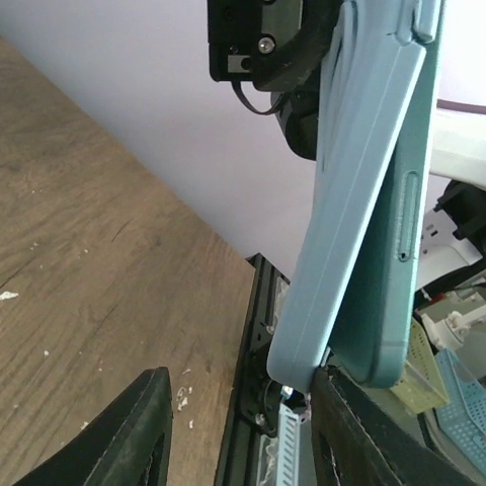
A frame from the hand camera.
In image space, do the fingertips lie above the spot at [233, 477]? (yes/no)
Yes.

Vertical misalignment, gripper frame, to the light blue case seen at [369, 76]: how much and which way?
Shift 6.9 cm up to line up.

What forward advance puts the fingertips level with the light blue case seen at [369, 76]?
Estimated 2.0 cm.

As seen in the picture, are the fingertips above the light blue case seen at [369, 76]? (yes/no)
No.

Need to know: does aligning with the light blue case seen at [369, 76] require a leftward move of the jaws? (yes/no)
no

